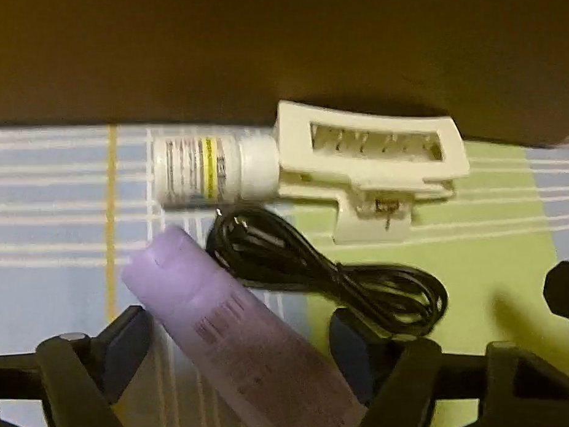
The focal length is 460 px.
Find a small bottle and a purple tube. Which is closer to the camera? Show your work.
Small bottle: pixel (197, 171), depth ≈ 16.6 cm
Purple tube: pixel (279, 384), depth ≈ 14.3 cm
Comparison: 14.3 < 16.6
Answer: purple tube
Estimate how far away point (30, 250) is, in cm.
17.0
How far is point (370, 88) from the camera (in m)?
0.18
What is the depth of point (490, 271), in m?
0.20
